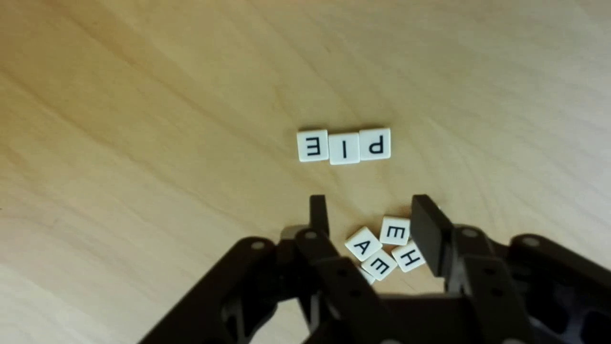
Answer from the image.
The true width of the block located at (363, 244) is 19 mm.
The span of the tile located at (344, 154) from edge to edge is 18 mm.
The tile located at (344, 154) and the block located at (363, 244) sit about 64 mm from each other.
The block located at (363, 244) lies at roughly 235 mm from the camera.
